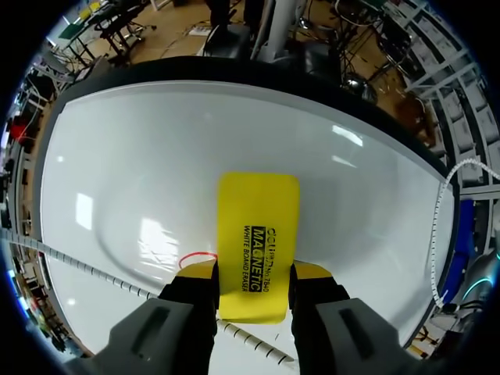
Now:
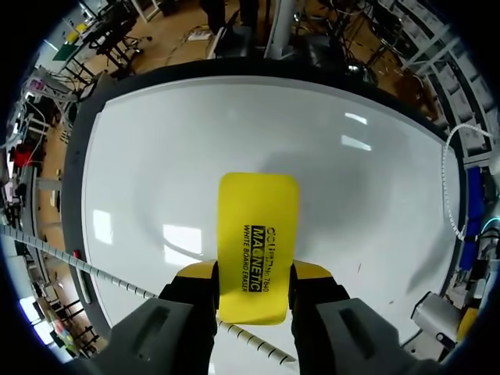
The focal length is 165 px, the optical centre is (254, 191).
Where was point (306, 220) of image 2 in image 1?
hidden
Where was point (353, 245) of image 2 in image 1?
hidden
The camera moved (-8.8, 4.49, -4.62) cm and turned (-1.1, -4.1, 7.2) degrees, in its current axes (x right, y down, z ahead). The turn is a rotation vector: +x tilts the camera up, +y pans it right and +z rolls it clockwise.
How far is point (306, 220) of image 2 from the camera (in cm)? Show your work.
Match in image 1: hidden, so can't triangulate
Depth ≈ 17.1 cm
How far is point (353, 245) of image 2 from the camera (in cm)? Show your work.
Match in image 1: hidden, so can't triangulate
Depth ≈ 16.9 cm
